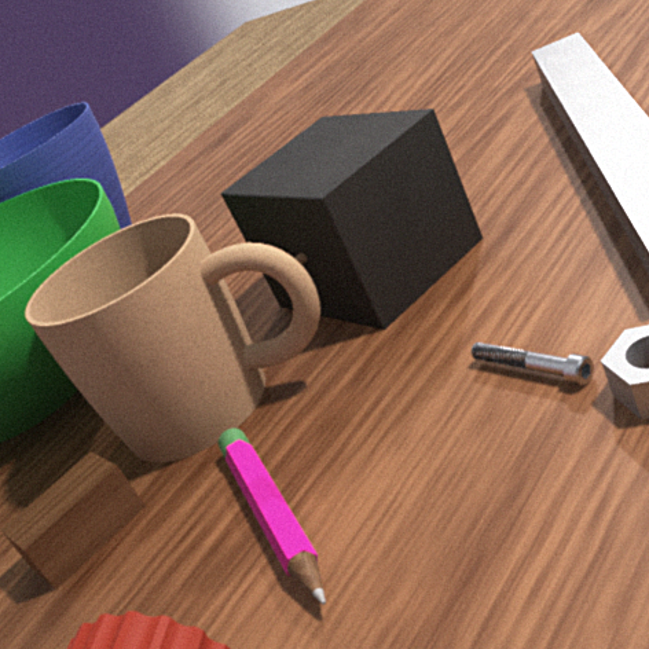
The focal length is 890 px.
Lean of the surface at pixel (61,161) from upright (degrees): 6
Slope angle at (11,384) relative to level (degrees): 61
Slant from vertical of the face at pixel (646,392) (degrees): 0
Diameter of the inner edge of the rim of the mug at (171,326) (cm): 6.9
